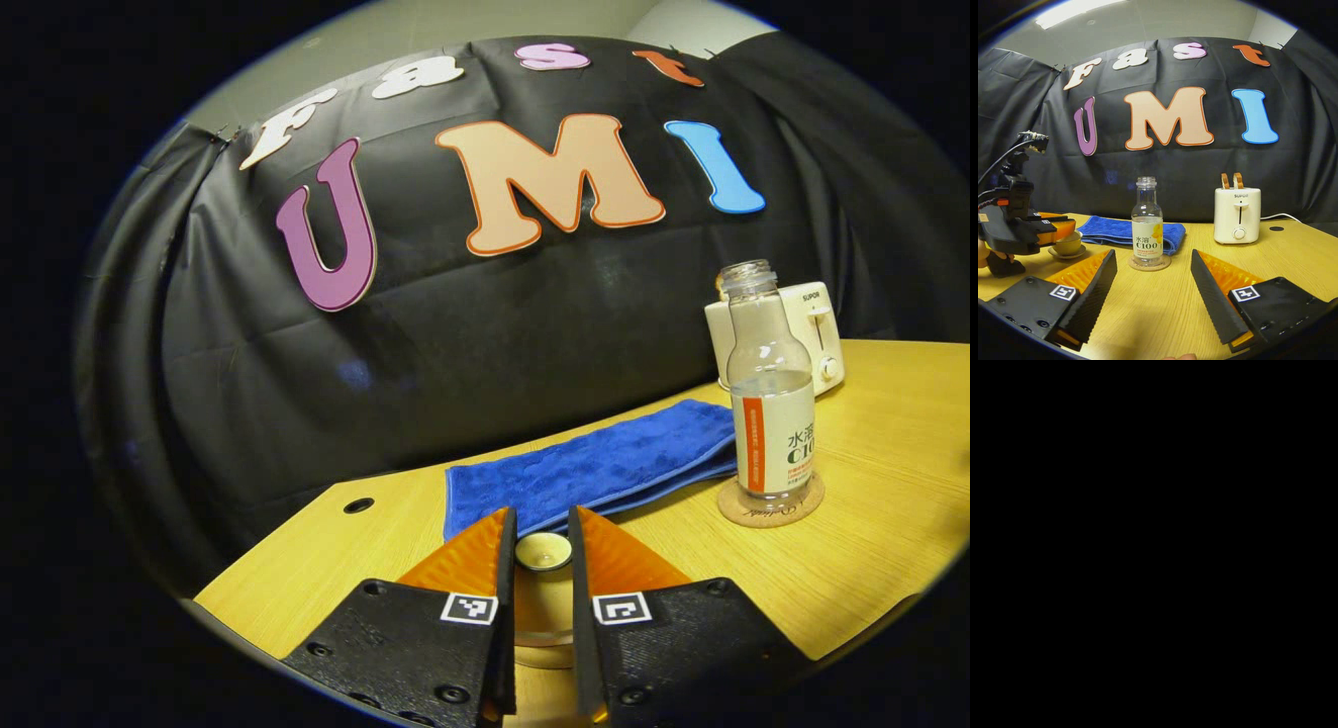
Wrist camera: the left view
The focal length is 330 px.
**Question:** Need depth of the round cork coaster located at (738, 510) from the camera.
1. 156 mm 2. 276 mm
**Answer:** 1

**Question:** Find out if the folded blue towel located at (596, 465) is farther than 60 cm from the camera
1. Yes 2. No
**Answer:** 2

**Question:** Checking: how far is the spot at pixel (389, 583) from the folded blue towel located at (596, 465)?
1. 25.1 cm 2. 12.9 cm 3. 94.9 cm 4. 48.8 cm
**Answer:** 1

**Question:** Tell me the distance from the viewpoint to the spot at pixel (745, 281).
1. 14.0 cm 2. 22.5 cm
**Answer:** 1

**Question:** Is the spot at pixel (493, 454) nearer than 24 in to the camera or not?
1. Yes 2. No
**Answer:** 1

